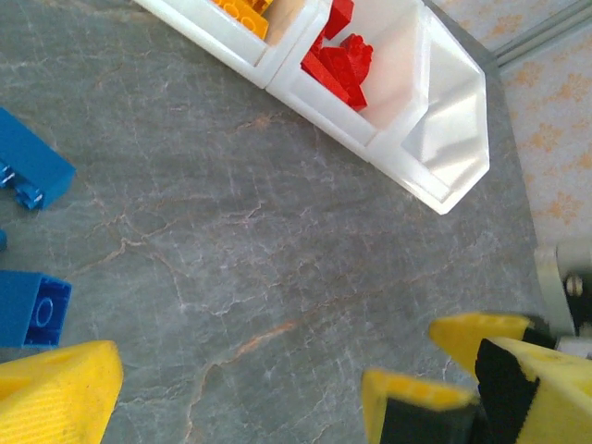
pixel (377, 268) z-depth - 35.2 centimeters
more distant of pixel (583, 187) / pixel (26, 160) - Pixel (583, 187)
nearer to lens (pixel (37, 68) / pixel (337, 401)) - Pixel (37, 68)
